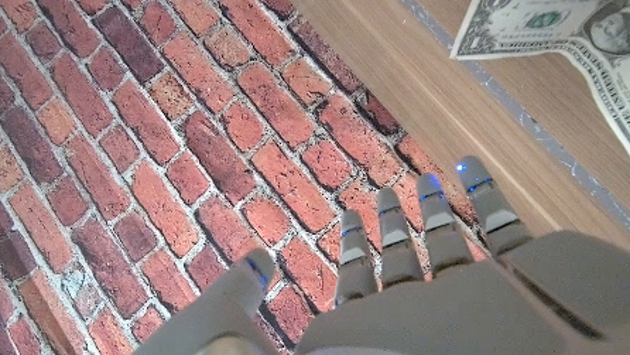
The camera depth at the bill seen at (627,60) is 15.5 centimeters.
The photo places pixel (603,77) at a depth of 17.2 centimeters.
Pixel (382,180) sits 51.8 centimeters from the camera.
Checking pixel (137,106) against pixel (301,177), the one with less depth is pixel (301,177).
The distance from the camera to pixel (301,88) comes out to 57.8 centimeters.
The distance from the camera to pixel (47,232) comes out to 62.0 centimeters.
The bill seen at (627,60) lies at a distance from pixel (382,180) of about 37.1 centimeters.
